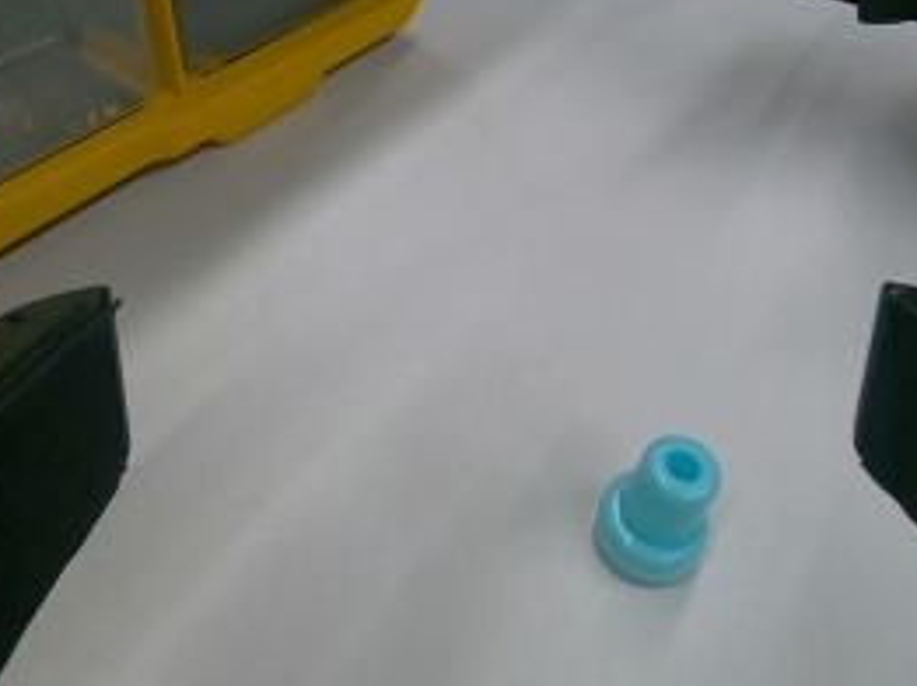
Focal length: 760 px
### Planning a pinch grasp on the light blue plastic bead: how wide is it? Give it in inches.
Looks like 1.0 inches.

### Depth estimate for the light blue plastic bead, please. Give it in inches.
That's 6.7 inches.

